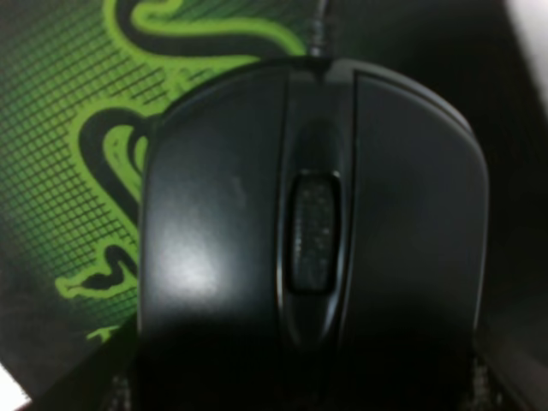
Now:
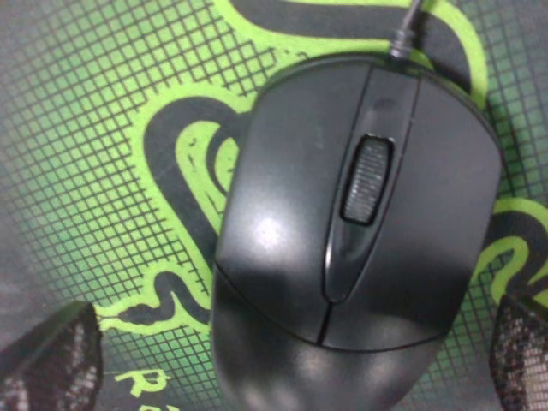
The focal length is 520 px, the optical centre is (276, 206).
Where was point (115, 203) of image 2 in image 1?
[64, 195]
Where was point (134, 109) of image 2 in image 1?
[68, 121]
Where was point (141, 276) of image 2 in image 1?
[93, 251]
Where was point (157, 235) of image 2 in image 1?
[100, 217]
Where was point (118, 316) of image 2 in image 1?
[81, 285]
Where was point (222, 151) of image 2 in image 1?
[138, 147]
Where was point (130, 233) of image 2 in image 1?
[79, 217]
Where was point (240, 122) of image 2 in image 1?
[148, 126]
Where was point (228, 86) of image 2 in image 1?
[135, 97]
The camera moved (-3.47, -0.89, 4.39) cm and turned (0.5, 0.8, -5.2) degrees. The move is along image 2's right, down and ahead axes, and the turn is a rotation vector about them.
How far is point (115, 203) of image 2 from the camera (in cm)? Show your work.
Same point in image 1: (64, 195)
Lens distortion: small
Corrected for the turn = (64, 195) rotated by (-0.5, -0.8, 5.2) degrees = (57, 180)
Parallax in x = 57 - 115 = -58 px
Pixels from centre = 57 - 276 = -219 px
Depth = (focal length * move right - pixels from centre * move ahead) / parallax = (520 * (-3.47) - (-219) * 4.39) / (-58) = (-1804.4 - (-961.41)) / (-58) = -842.99 / (-58) = 14.5 cm
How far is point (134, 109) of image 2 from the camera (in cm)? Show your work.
Same point in image 1: (68, 121)
Lens distortion: small
Corrected for the turn = (68, 121) rotated by (-0.5, -0.8, 5.2) degrees = (68, 106)
Parallax in x = 68 - 134 = -66 px
Pixels from centre = 68 - 276 = -208 px
Depth = (focal length * move right - pixels from centre * move ahead) / parallax = (520 * (-3.47) - (-208) * 4.39) / (-66) = (-1804.4 - (-913.12)) / (-66) = -891.28 / (-66) = 13.5 cm
